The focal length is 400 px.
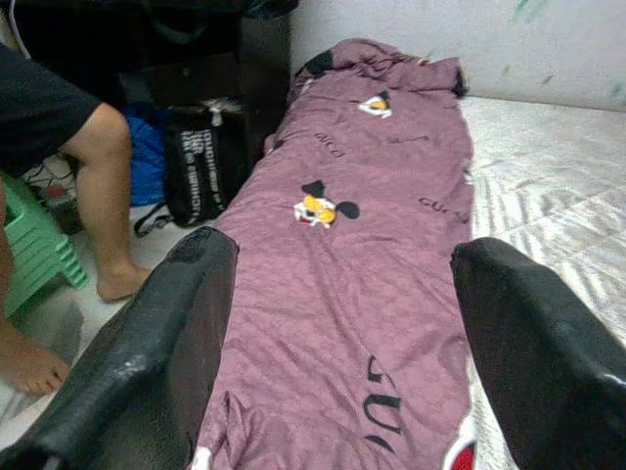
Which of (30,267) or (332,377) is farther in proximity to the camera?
(30,267)

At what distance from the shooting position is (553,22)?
109.4 cm

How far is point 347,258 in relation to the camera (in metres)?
0.602

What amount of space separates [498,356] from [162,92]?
3.939 ft

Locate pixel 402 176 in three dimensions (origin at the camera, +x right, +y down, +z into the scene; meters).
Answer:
(0.181, -0.108, 0.791)

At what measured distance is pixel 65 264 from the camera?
40.83 inches

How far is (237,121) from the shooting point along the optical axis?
3.741 feet

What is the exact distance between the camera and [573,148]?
0.961m

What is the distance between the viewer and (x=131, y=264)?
40.24 inches

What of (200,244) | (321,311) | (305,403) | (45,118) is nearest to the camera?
(200,244)

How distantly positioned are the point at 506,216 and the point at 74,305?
1064mm

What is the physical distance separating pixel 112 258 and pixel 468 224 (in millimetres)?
817

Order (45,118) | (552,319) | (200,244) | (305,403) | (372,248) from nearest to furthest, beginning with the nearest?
(552,319) → (200,244) → (305,403) → (372,248) → (45,118)

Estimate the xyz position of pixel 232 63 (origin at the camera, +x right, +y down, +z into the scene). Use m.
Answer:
(-0.200, -0.426, 1.012)

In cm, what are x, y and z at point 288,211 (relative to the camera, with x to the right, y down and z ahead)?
(-4.1, -3.6, 71.4)

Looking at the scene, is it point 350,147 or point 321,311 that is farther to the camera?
point 350,147

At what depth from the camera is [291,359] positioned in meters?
0.462

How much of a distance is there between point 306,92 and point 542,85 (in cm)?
70.8

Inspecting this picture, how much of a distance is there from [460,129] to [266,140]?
0.571m

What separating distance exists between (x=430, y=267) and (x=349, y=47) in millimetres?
885

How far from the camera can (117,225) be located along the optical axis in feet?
3.132

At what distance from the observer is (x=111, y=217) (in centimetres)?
93.5

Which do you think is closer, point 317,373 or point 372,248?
point 317,373
